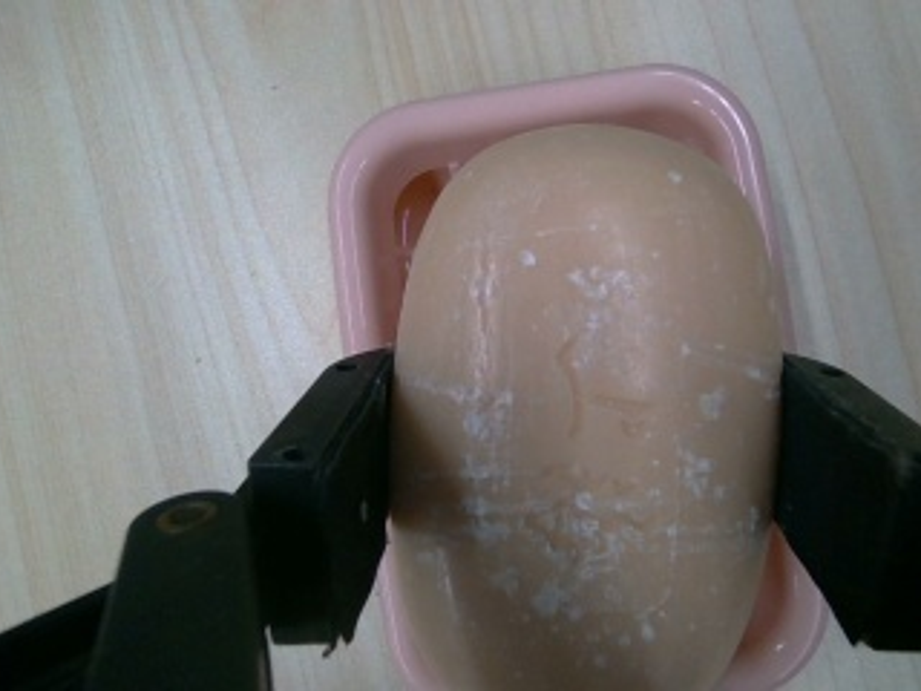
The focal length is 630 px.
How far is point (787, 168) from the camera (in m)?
0.151
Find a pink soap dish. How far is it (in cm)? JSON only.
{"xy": [404, 154], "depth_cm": 12.3}
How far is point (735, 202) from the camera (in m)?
0.081
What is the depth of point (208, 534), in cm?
6.0
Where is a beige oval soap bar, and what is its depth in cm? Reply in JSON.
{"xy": [588, 346], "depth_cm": 7.2}
